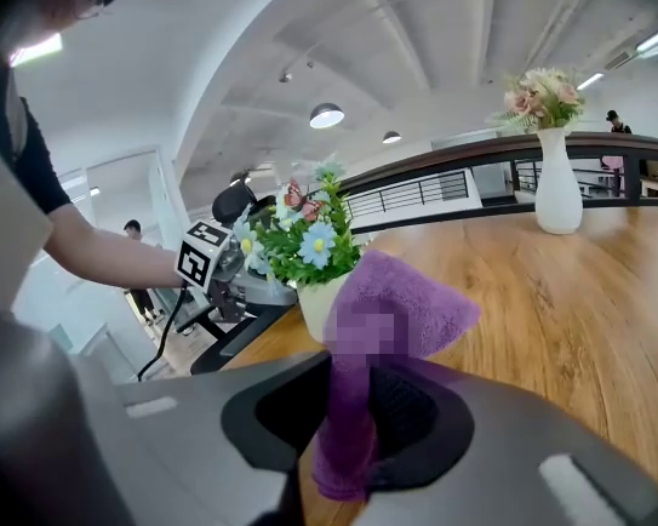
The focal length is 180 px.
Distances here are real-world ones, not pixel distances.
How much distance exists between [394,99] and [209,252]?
6.236 metres

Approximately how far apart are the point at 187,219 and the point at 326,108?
2302 millimetres

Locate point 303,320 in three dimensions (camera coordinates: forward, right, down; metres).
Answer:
(0.276, -0.040, 0.088)

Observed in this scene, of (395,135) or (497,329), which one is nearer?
(497,329)

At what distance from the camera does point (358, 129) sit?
496.3 centimetres

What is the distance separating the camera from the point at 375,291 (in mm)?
100

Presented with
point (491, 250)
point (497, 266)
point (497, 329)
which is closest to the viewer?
point (497, 329)

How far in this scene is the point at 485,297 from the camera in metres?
0.170

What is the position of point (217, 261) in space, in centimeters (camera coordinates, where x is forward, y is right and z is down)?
(24.0, -15.6, -0.2)

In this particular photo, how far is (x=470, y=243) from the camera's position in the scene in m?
0.309

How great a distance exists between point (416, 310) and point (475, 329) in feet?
0.370

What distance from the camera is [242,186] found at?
724mm

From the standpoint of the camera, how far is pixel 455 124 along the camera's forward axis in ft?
12.453

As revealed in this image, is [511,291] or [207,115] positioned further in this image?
[207,115]

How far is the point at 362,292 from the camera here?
0.334 ft

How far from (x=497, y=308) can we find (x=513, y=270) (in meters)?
0.091

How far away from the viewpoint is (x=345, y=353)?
96mm

